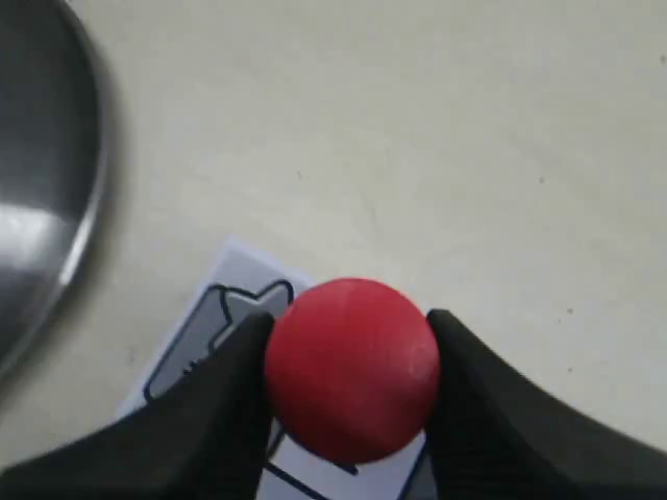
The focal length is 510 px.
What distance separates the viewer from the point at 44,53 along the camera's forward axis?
22.8cm

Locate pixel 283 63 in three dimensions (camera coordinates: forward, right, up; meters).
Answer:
(0.234, -0.022, 0.075)

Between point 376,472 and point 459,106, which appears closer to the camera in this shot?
point 376,472

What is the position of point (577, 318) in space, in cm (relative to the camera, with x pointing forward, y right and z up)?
(19.7, 9.4, -3.4)

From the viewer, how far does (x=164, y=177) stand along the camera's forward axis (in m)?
0.217

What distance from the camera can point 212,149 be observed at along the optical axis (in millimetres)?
221

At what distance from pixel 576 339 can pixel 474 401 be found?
13.4 cm

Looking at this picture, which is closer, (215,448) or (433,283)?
(215,448)

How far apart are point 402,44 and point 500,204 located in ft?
0.285

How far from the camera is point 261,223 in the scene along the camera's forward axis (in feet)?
0.690

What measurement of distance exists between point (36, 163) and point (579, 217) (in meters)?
0.223

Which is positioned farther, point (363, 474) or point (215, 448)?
point (363, 474)

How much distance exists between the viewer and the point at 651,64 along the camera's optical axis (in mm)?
232

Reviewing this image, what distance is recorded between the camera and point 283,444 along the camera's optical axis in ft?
0.607

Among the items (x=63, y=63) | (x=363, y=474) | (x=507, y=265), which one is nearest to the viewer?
(x=363, y=474)

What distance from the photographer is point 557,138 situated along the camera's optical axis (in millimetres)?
221

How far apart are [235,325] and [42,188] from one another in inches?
3.84

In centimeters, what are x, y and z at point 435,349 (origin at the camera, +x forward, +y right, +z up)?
(10.0, 2.0, -2.4)

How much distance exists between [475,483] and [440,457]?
0.077 ft

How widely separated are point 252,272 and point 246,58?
0.100 metres

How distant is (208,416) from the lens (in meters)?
0.072

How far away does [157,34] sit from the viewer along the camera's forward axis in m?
0.239

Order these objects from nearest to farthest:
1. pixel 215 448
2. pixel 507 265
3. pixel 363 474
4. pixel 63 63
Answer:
pixel 215 448 < pixel 363 474 < pixel 507 265 < pixel 63 63
